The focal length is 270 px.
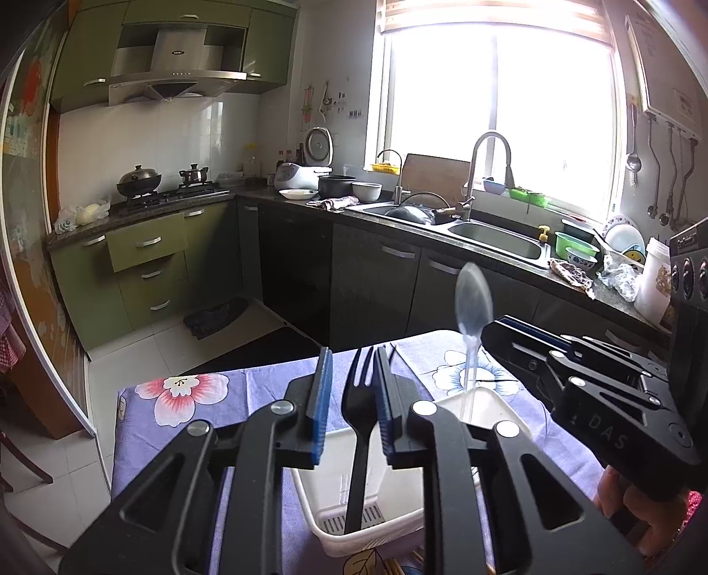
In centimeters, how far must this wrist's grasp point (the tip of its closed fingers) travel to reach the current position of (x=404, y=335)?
91.1

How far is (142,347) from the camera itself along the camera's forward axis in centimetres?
130.3

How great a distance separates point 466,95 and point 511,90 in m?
0.264

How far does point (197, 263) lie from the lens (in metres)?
1.505

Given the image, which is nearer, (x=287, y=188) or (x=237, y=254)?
(x=287, y=188)

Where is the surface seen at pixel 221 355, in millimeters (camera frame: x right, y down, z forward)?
(-731, 369, 1377)

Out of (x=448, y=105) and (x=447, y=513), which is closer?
(x=447, y=513)

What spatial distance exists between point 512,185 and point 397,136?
912mm

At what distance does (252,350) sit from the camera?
1.435 m

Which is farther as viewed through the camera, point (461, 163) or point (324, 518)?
point (461, 163)

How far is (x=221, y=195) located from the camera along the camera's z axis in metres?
1.461

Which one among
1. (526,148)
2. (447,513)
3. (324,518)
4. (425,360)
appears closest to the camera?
(447,513)

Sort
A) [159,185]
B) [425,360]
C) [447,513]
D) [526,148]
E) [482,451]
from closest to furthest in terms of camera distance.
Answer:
[447,513] < [482,451] < [425,360] < [526,148] < [159,185]

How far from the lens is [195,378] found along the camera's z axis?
34.7 cm

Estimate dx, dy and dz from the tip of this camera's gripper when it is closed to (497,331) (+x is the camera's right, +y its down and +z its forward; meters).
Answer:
(0.083, -0.011, 0.008)

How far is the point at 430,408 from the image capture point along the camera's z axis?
0.078m

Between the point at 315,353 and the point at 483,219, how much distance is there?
1.106 m

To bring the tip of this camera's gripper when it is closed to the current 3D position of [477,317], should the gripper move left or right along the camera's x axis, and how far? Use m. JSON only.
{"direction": "right", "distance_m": 0.075}

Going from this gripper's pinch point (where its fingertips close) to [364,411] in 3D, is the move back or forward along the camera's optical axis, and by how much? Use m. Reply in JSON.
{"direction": "back", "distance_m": 0.023}

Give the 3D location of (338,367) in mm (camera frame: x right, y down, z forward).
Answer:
(-19, 118, 401)

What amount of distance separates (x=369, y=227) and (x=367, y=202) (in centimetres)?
37.4

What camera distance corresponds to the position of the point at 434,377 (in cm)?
39.0

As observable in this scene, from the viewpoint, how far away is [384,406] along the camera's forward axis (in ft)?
0.281

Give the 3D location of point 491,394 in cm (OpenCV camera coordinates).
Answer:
(10.0, 7.5, 16.6)

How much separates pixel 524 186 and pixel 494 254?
2.331 feet

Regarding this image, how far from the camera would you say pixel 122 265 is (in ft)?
3.441

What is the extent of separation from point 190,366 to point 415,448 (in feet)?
5.039
